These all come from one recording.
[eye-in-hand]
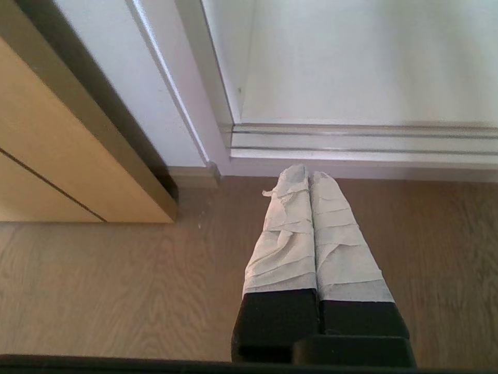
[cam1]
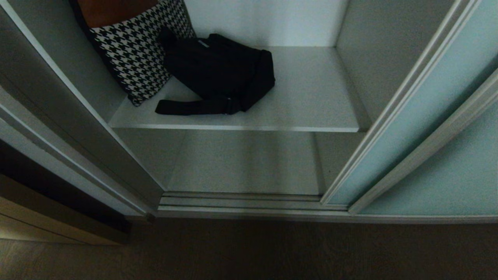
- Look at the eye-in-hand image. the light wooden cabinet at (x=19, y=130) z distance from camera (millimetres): 447
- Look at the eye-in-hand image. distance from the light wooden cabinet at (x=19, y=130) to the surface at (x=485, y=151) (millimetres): 850
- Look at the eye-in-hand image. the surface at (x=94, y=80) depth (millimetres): 521
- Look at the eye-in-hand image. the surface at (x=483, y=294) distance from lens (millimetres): 647
